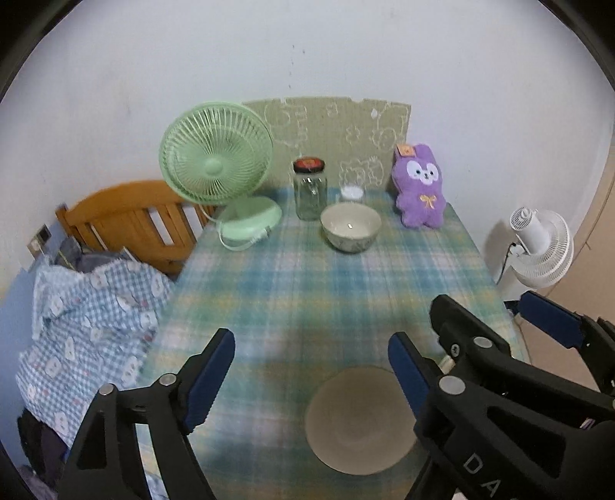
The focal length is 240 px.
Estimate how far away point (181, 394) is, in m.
0.065
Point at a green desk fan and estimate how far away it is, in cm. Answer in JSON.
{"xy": [217, 173], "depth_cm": 36.6}
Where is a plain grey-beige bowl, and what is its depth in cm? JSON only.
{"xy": [359, 421], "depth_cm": 22.9}
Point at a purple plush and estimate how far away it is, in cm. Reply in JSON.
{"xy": [421, 187], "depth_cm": 49.8}
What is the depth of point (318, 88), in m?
0.442
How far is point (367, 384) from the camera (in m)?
0.242
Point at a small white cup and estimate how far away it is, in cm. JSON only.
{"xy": [352, 191], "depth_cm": 52.7}
